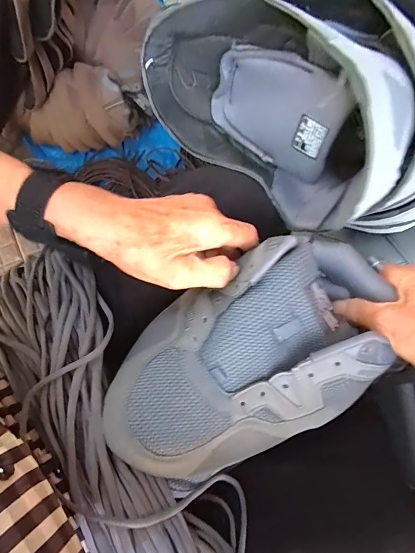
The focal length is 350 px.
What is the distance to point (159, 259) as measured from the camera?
0.237 m

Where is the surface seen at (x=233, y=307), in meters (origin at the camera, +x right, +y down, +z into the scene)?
(0.018, 0.023, 0.249)

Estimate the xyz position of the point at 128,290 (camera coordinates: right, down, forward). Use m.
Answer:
(-0.073, 0.013, 0.315)

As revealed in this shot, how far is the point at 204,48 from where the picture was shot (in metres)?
0.317

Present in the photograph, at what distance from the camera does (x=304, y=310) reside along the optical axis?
0.832ft

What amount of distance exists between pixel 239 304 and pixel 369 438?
159 mm

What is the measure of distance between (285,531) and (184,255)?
0.230 meters

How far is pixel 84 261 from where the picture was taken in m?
0.320

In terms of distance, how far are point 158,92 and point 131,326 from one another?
23.3 centimetres

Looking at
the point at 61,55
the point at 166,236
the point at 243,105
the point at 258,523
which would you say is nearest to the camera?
the point at 166,236

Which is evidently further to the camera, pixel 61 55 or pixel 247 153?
pixel 61 55

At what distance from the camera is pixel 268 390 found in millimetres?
250

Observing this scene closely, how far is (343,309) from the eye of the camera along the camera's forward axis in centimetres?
29.5

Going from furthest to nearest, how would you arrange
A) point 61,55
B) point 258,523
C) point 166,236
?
point 61,55
point 258,523
point 166,236

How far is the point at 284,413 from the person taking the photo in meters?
0.258

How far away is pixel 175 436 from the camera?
9.40 inches

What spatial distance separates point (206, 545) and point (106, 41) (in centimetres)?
83.8

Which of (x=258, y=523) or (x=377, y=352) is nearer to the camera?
(x=377, y=352)

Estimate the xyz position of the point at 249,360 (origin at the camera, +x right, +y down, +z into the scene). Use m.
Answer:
(0.029, 0.061, 0.250)

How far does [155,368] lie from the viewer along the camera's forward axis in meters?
0.252

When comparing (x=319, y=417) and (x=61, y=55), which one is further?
(x=61, y=55)

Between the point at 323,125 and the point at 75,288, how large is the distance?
24.8 centimetres

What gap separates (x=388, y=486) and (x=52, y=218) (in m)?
0.315
